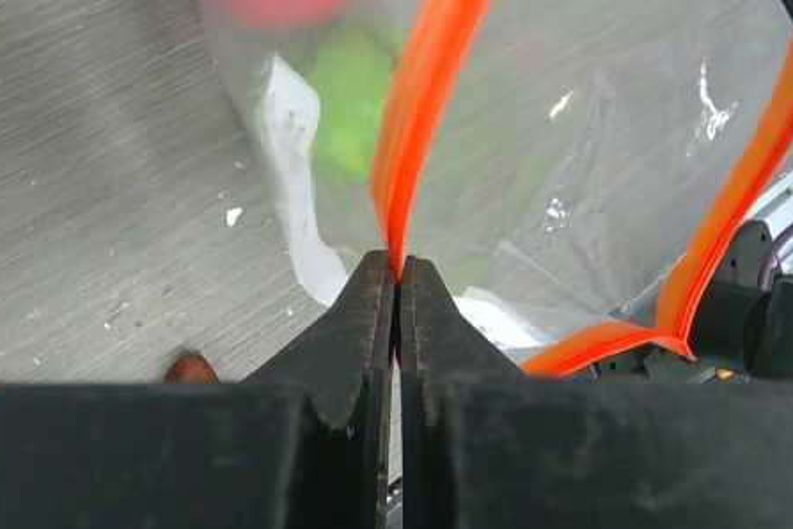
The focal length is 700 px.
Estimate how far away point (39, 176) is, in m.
0.330
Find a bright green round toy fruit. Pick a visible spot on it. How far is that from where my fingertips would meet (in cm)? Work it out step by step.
Where the fingertips would meet: pixel (393, 266), depth ≈ 14.9 cm
Bright green round toy fruit: pixel (350, 77), depth ≈ 39.6 cm
Forward = object depth - fingertip depth = 39.6 - 14.9 = 24.7 cm
Right of the fingertips ≈ -2.8 cm
Down from the fingertips ≈ -7.9 cm
Distance = sqrt(forward^2 + right^2 + down^2) = sqrt(24.7^2 + (-2.8)^2 + (-7.9)^2) = 26.1 cm
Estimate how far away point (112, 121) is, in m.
0.344
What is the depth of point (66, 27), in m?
0.333
